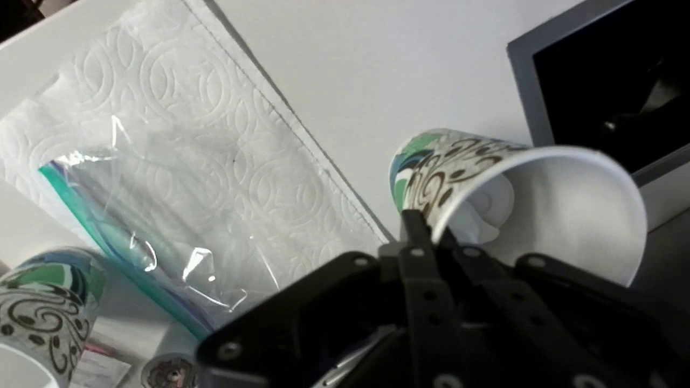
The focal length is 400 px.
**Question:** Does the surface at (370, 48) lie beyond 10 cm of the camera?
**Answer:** yes

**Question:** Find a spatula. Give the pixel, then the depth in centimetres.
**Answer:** not in frame

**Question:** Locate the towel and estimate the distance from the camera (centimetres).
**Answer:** (184, 81), 27 cm

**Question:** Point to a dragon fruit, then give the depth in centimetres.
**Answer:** no dragon fruit in view

